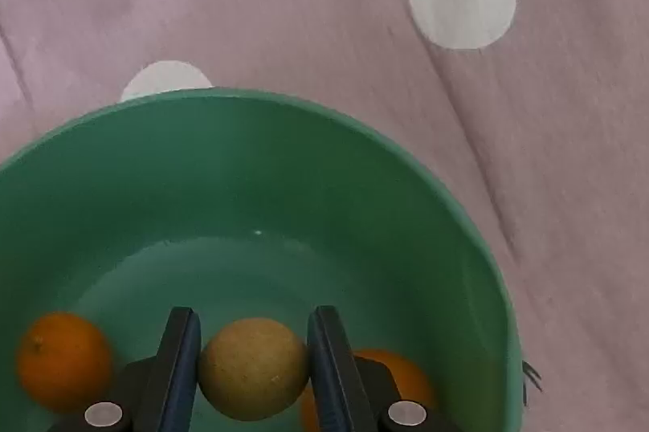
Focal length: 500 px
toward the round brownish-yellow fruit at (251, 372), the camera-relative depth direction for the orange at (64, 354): closer
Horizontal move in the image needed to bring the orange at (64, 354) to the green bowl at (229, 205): right.
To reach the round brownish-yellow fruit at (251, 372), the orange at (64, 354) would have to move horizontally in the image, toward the right.
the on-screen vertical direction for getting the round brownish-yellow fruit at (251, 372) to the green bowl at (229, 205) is up
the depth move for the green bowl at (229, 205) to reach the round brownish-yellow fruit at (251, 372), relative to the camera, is closer
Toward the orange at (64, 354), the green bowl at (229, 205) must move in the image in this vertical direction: down.
